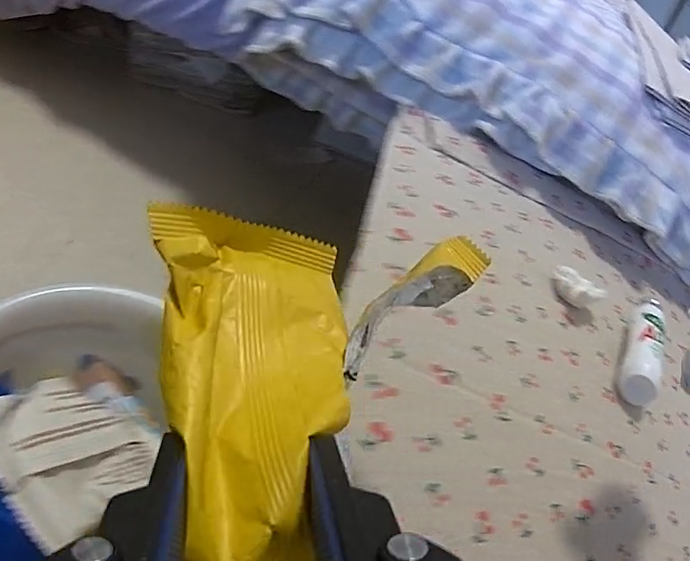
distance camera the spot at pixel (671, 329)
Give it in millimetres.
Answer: Approximately 465 mm.
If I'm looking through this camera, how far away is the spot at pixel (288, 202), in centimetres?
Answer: Approximately 84 cm.
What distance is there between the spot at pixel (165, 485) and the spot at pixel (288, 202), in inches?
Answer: Approximately 30 in.
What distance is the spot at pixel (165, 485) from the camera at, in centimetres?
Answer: Approximately 9 cm.
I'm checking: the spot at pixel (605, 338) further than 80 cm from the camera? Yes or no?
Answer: No.
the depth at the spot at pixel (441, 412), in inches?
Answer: Approximately 11 in.
